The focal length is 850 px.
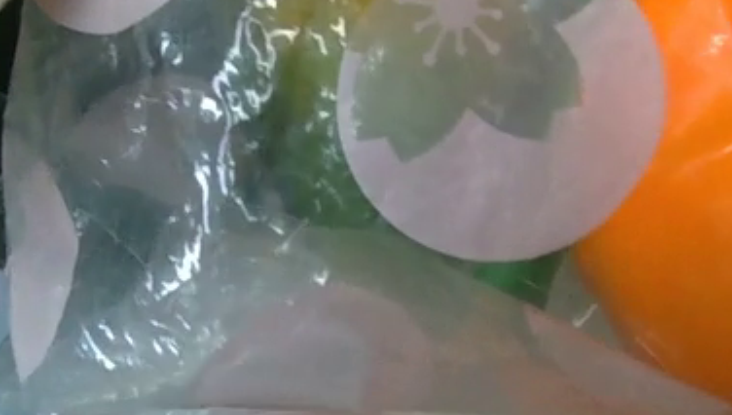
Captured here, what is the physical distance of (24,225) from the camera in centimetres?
9.7

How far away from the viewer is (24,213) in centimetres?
9.7

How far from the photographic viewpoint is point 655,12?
0.245 feet

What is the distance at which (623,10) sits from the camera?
0.246 feet
